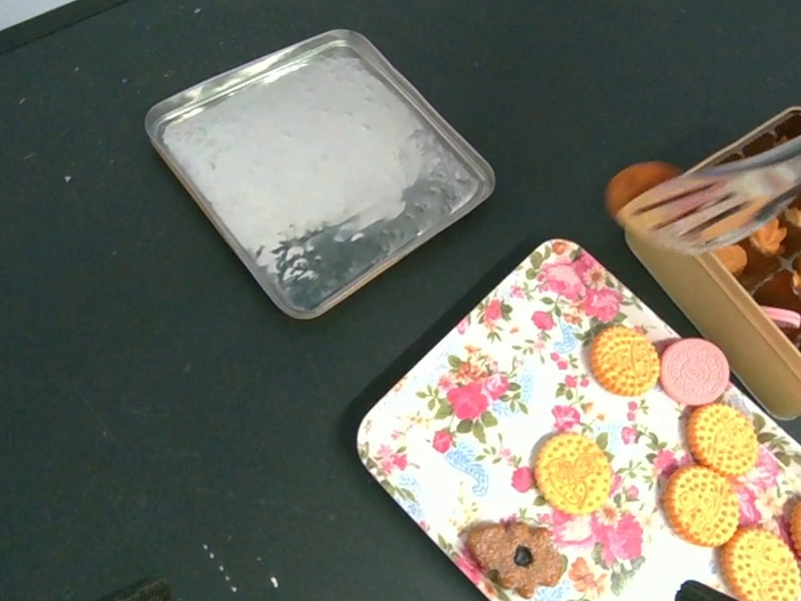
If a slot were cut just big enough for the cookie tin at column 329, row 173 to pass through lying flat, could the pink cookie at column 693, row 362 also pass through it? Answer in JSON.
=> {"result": "yes"}
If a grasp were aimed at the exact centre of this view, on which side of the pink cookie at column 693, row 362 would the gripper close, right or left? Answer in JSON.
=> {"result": "left"}
